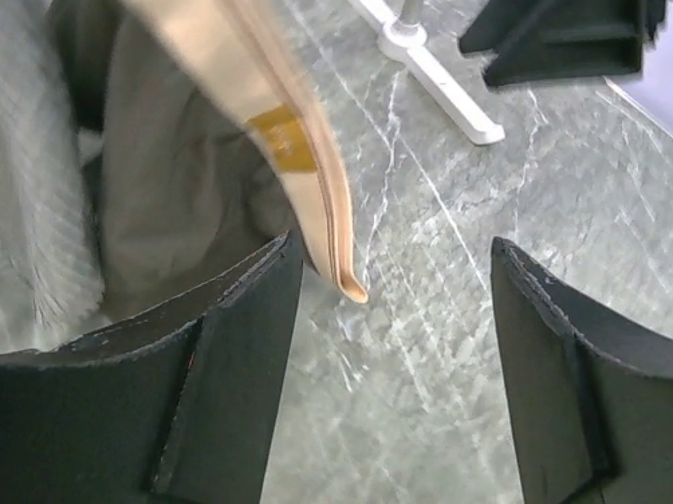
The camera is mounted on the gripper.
In the left-right direction, the grey fabric located at (44,270) is displaced from the claw by 0.175 metres left.
The grey fabric located at (44,270) is at a depth of 0.252 metres.
